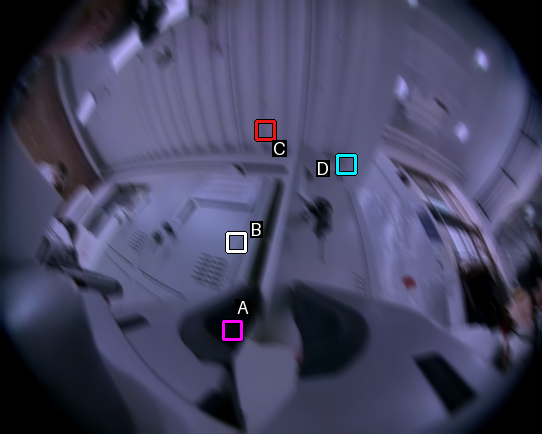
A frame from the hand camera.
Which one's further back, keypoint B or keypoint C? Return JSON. {"value": "keypoint C"}
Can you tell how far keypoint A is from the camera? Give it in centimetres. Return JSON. {"value_cm": 5.6}
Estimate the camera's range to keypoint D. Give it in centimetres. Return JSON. {"value_cm": 117.4}
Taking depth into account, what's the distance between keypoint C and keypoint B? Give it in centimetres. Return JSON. {"value_cm": 141.2}
